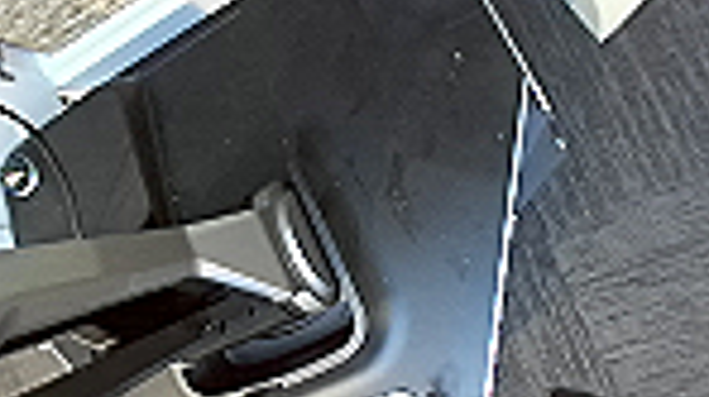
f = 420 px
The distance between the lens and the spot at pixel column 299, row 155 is 44.5 centimeters.
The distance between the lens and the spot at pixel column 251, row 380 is 42.6 centimeters.
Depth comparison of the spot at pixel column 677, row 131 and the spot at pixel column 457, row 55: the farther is the spot at pixel column 677, row 131.
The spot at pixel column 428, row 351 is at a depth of 39.1 centimeters.
